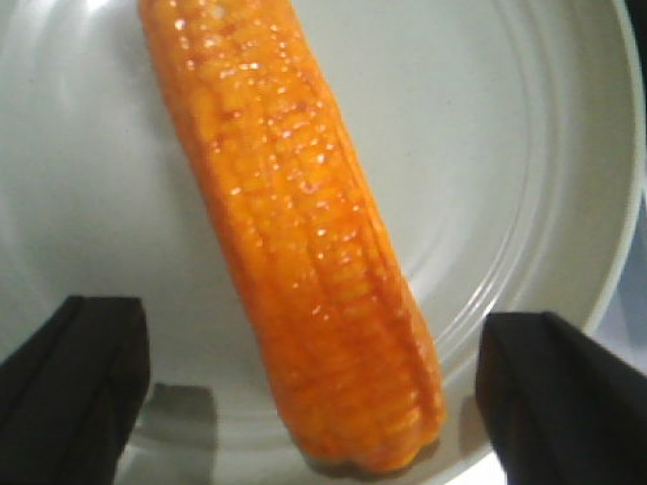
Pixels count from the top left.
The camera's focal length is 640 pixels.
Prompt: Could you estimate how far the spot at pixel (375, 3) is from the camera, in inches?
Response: 7.0

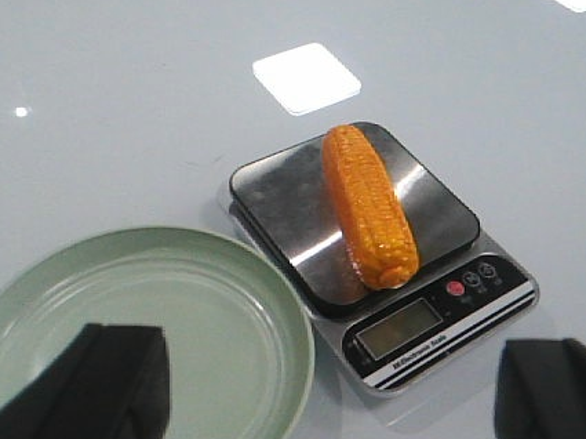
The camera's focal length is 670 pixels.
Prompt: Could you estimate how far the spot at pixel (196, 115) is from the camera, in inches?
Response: 22.9

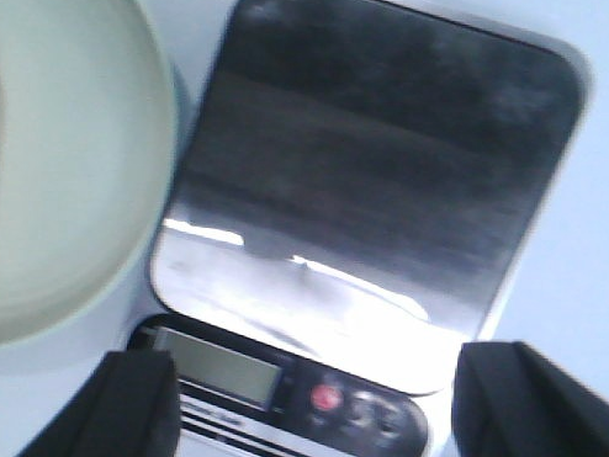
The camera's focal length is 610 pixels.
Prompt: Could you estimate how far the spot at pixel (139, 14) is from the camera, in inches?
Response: 9.5

